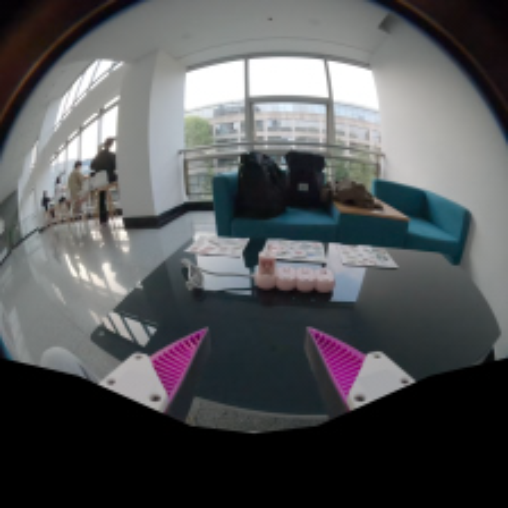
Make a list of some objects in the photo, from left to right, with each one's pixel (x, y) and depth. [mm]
1. white cable: [193, 271]; 516 mm
2. printed paper sheet: [205, 246]; 727 mm
3. black backpack: [261, 184]; 1046 mm
4. printed paper sheet: [286, 250]; 675 mm
5. black backpack: [305, 168]; 1332 mm
6. pink power strip: [305, 280]; 457 mm
7. teal sofa: [318, 225]; 1018 mm
8. brown bag: [345, 191]; 1025 mm
9. printed paper sheet: [350, 255]; 626 mm
10. wooden side table: [379, 227]; 936 mm

